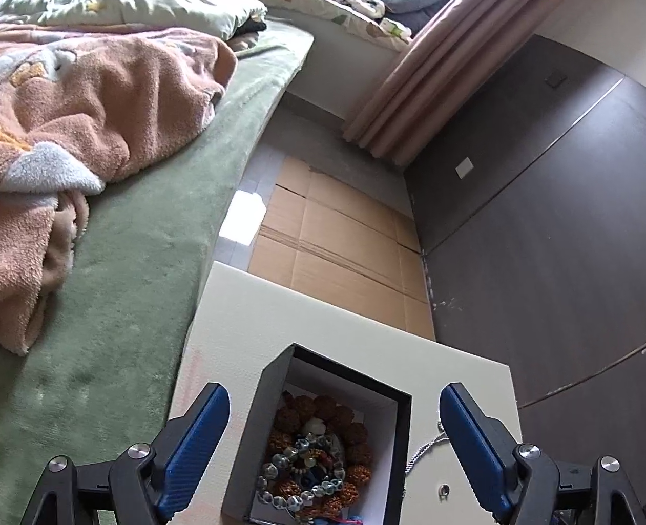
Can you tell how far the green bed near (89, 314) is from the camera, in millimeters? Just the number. 181
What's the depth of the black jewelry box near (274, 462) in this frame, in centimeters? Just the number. 16.3
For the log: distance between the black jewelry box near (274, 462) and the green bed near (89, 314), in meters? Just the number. 0.166
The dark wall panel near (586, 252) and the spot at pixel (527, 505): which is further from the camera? dark wall panel near (586, 252)
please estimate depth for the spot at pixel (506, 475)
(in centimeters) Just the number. 5.7
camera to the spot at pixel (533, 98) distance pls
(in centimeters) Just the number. 95.6
